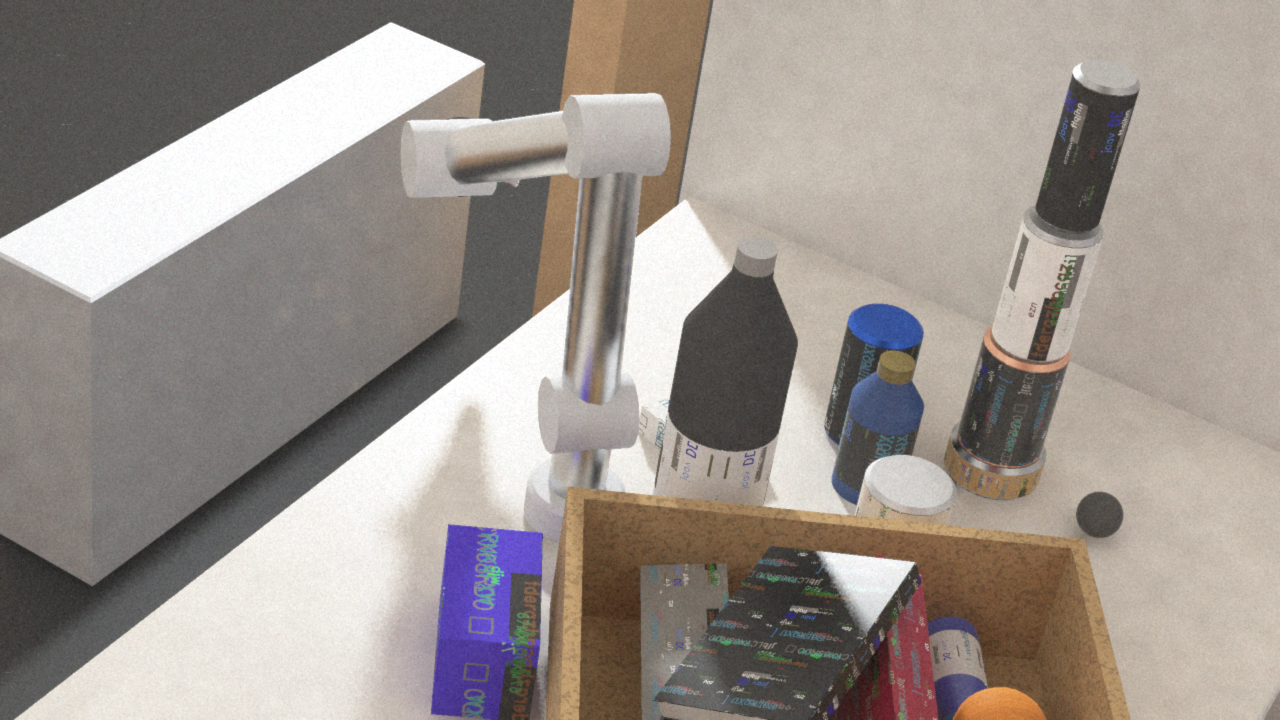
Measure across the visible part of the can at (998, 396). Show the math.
True size ≈ 7.3 cm
Endpoints: (969, 388), (1052, 413)
Size in pixels = sqrt((1052 - 969)^2 + (413 - 388)^2) = 87 px
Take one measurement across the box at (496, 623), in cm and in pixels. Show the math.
True size ≈ 7.4 cm
Endpoints: (438, 619), (540, 627)
Size in pixels = sqrt((540 - 438)^2 + (627 - 619)^2) = 102 px
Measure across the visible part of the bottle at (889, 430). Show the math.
True size ≈ 6.2 cm
Endpoints: (845, 420), (916, 437)
Size in pixels = sqrt((916 - 845)^2 + (437 - 420)^2) = 73 px
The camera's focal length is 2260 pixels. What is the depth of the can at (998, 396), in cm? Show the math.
Depth = focal length * true size / size in pixels = 2260 * 7.3 / 87 = 189.6 cm
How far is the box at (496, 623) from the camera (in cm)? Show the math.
Depth = focal length * true size / size in pixels = 2260 * 7.4 / 102 = 164.0 cm
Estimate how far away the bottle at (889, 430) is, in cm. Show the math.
Depth = focal length * true size / size in pixels = 2260 * 6.2 / 73 = 191.9 cm
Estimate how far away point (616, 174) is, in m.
1.68
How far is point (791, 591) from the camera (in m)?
1.64
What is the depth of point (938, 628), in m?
1.74
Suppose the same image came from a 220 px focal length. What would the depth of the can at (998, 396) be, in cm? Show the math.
Depth = focal length * true size / size in pixels = 220 * 7.3 / 87 = 18.5 cm
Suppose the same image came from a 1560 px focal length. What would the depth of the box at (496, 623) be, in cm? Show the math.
Depth = focal length * true size / size in pixels = 1560 * 7.4 / 102 = 113.2 cm
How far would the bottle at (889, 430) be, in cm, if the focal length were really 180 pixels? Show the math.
Depth = focal length * true size / size in pixels = 180 * 6.2 / 73 = 15.3 cm
